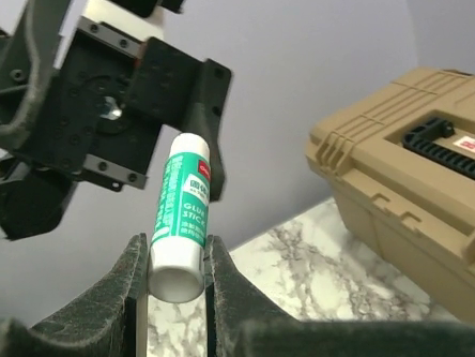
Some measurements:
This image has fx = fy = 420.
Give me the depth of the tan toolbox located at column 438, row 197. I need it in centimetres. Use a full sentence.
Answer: The depth of the tan toolbox located at column 438, row 197 is 41 centimetres.
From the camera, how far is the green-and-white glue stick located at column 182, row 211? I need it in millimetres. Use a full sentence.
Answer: The range from the camera to the green-and-white glue stick located at column 182, row 211 is 145 millimetres.
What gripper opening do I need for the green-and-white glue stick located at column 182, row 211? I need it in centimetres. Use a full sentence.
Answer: The width of the green-and-white glue stick located at column 182, row 211 is 2 centimetres.
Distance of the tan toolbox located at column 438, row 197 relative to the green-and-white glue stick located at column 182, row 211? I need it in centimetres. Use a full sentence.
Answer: The actual distance between the green-and-white glue stick located at column 182, row 211 and the tan toolbox located at column 438, row 197 is close to 36 centimetres.
